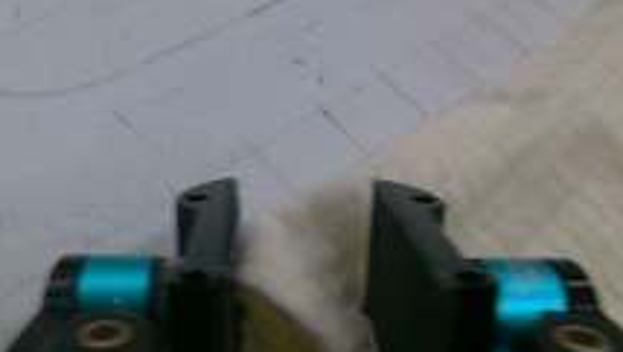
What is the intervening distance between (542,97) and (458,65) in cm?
2.2

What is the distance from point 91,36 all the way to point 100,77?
1.3 cm

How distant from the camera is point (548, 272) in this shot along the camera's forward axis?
3.39 inches

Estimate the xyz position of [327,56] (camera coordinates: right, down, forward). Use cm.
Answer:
(0.3, -2.8, 15.4)

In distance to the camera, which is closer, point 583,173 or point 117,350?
point 117,350

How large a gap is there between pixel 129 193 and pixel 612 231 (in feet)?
0.305

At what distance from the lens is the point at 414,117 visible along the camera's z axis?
0.479 ft

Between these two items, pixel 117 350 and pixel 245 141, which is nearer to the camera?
pixel 117 350

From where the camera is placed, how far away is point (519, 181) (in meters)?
0.129

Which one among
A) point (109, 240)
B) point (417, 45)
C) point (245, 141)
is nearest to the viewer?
point (109, 240)

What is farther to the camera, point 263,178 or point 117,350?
point 263,178

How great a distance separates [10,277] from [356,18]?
104 millimetres

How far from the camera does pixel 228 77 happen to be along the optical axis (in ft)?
0.470

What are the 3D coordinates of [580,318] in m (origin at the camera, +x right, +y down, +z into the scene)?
(0.031, 0.017, 0.076)

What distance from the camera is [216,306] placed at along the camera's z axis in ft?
0.233

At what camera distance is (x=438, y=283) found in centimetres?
7.5

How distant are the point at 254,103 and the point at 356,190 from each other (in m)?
0.039

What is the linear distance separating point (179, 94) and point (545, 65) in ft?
0.295

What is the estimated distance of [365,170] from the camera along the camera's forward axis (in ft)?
0.390

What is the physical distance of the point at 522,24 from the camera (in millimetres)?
176

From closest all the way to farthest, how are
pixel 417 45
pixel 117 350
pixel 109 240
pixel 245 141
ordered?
pixel 117 350 → pixel 109 240 → pixel 245 141 → pixel 417 45

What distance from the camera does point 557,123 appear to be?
0.142 meters

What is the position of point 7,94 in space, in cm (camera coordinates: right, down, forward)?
(-6.4, -1.7, 12.7)
